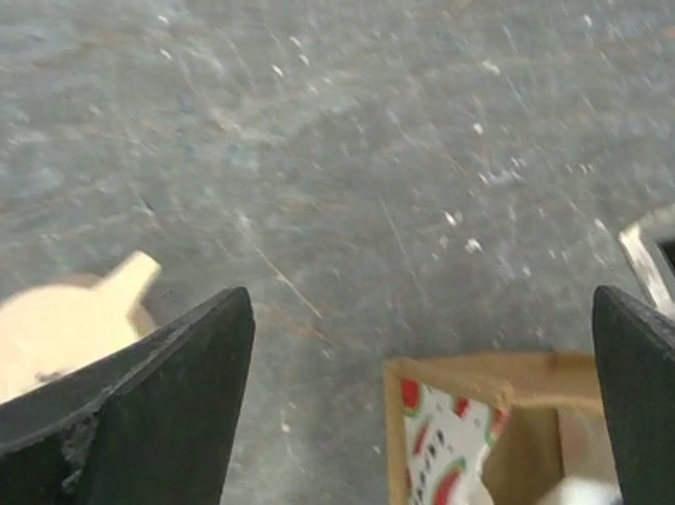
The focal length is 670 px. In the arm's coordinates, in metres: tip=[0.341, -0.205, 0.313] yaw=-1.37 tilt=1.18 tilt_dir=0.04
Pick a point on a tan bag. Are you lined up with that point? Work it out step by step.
Tan bag: at (474, 418)
Spot straight below the gripper: (257, 365)
Offset right in the picture: about 0.087 m
Offset up in the picture: about -0.030 m
Picture right, in the arm's axes = (cos(yaw), sin(yaw)) = (cos(-1.37), sin(-1.37)) = (0.199, -0.980)
Picture up, in the arm's axes = (-sin(yaw), cos(yaw)) = (0.980, 0.199)
Move = offset right * picture right + offset up * picture up = 0.087 * (0.199, -0.980) + (-0.030) * (0.980, 0.199) = (-0.012, -0.091) m
Goal = tip + move = (0.341, -0.205) + (-0.012, -0.091) = (0.329, -0.296) m
Distance to move = sqrt((-0.012)^2 + (-0.091)^2) = 0.092 m
Lined up (within 0.02 m)? 0.092 >= 0.02, so no
